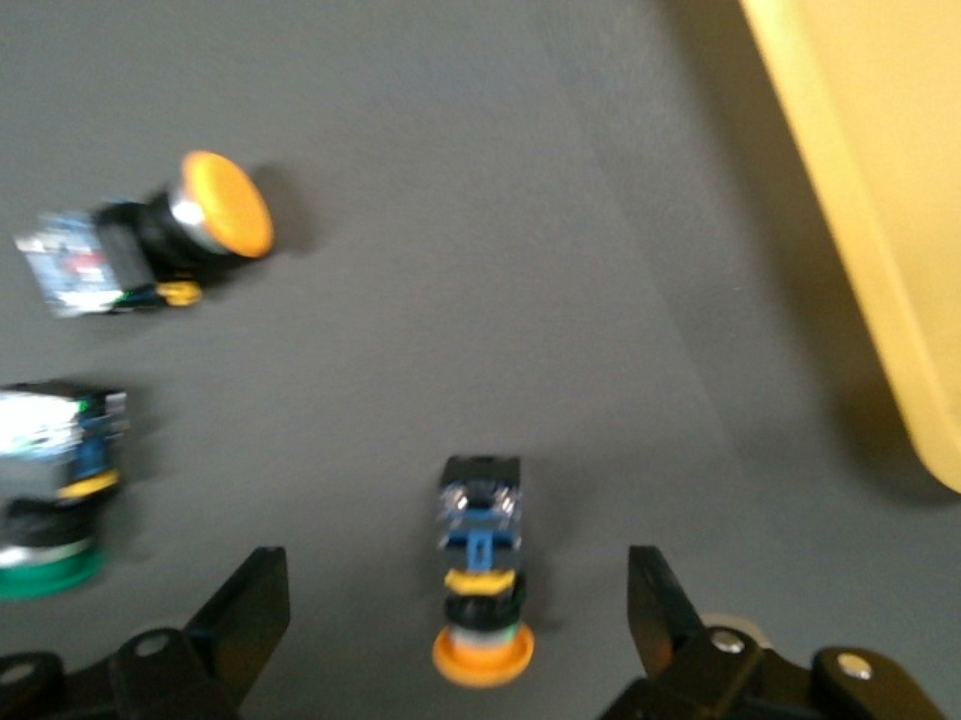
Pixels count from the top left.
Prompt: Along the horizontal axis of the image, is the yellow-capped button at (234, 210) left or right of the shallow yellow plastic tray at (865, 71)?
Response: left

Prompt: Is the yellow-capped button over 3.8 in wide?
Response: no

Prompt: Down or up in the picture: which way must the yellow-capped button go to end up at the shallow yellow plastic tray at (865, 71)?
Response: up

